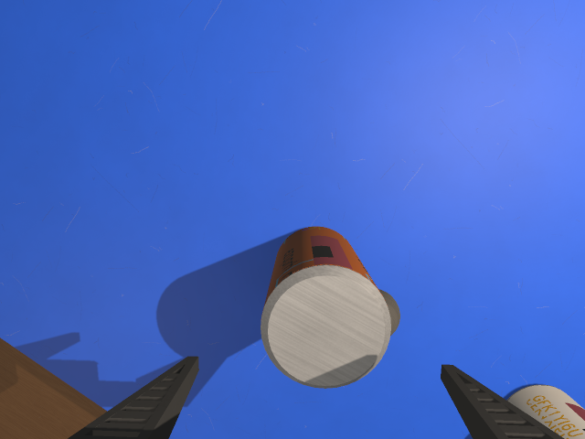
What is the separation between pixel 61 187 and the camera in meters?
0.30

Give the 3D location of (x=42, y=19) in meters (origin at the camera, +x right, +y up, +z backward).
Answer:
(-0.189, 0.151, -0.277)

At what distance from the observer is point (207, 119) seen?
0.937ft

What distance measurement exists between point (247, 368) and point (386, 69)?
0.882 ft

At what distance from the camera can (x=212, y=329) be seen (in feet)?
1.02

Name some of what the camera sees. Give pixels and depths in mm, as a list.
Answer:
- can (323, 312): 179 mm

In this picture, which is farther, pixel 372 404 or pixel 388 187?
pixel 372 404

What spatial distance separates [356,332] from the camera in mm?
180

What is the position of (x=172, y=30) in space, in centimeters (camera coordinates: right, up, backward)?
(-9.1, 14.3, -27.6)

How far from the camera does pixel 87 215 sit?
299mm

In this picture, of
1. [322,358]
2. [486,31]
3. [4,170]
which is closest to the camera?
[322,358]

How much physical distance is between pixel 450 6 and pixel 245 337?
304 mm

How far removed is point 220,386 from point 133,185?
187 millimetres

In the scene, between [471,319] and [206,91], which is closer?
[206,91]

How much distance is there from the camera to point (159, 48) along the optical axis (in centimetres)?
27.8

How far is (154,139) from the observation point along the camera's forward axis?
0.29m

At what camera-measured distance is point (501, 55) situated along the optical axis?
274mm

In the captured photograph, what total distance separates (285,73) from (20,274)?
27.5cm
